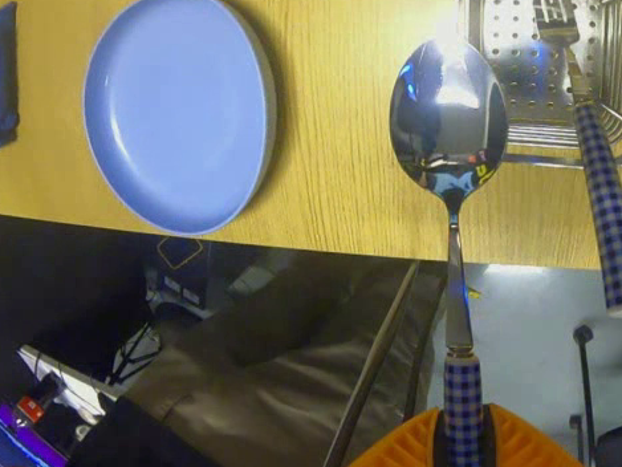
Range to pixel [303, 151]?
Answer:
roughly 0.304m
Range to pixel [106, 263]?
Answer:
roughly 1.436m
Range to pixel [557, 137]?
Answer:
roughly 0.214m
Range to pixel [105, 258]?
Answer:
roughly 1.425m
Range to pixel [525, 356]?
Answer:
roughly 1.148m
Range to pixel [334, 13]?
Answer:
roughly 0.248m
